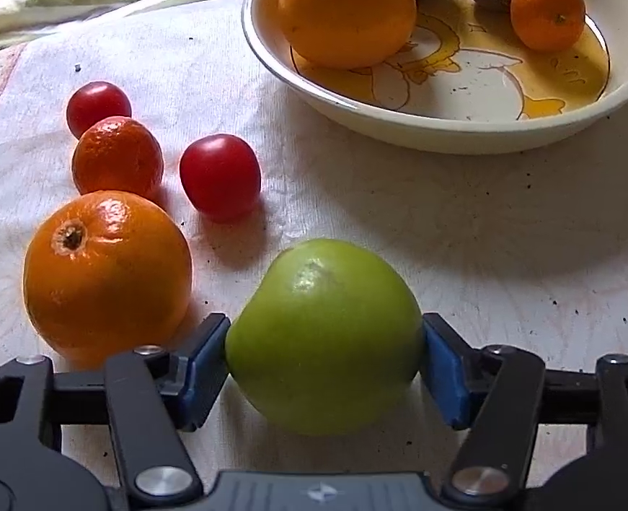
Between the surface at column 352, row 79 and the surface at column 133, row 145, the more distant from the lens is the surface at column 352, row 79.
The extra depth of the surface at column 166, row 1 over the surface at column 120, row 152 is 43.5cm.
The surface at column 292, row 390 has a depth from the camera of 12.1cm.
The surface at column 595, row 42 lies at roughly 23.1cm from the camera.
Relative to the camera, the surface at column 453, row 359 sits at a depth of 10.7cm.
The vector from the surface at column 595, row 42 to the surface at column 120, row 152 has a length of 23.1cm.
